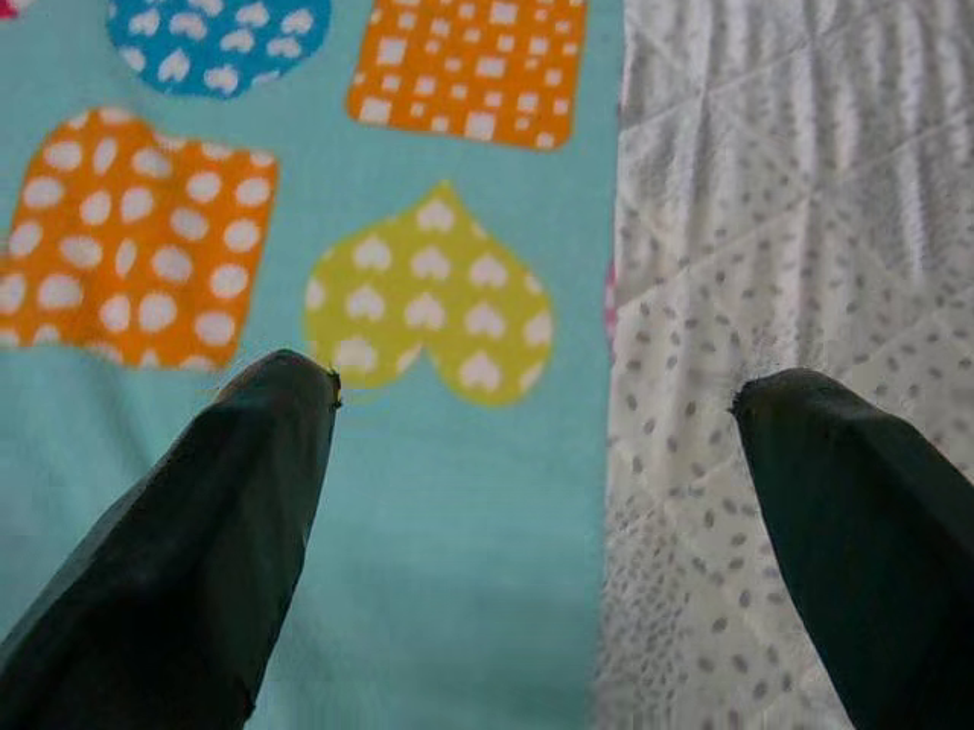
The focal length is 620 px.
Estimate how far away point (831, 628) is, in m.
0.078
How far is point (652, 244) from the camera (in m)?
0.355
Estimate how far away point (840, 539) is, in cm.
7.6
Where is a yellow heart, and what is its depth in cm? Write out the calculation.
Location: (420, 280)
Edges: (351, 237), (508, 403)
Apparent size = sqrt((508 - 351)^2 + (403 - 237)^2) = 228 px
Actual size: about 12.2 cm
Distance = focal length * actual size / apparent size = 620 * 12.2 / 228 = 33.2 cm
